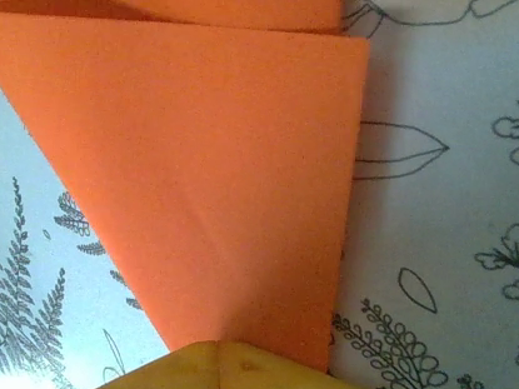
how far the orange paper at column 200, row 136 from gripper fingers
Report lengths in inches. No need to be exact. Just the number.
2

